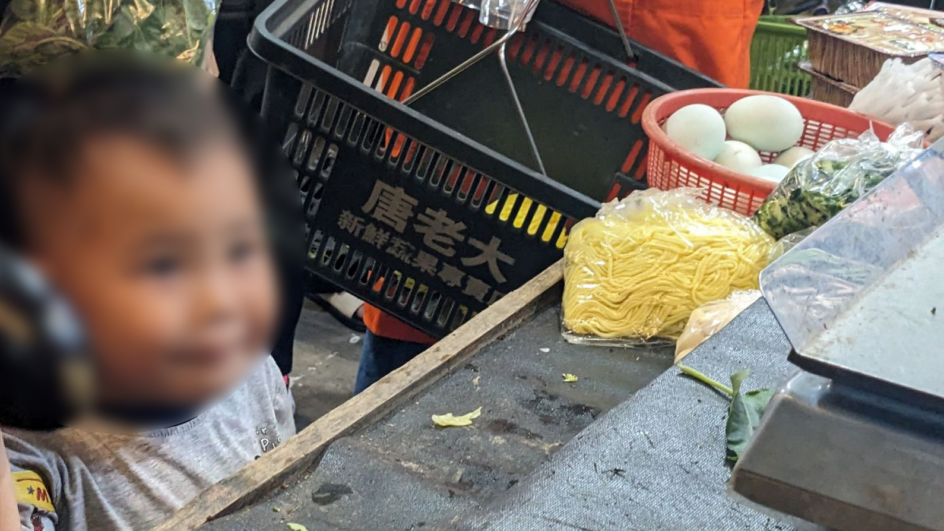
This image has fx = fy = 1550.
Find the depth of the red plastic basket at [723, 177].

60.6 inches

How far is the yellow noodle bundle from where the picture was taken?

58.4 inches

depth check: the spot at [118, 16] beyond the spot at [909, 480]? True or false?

false

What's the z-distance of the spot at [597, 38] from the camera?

69.6 inches

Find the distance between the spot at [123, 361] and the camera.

26.6 inches

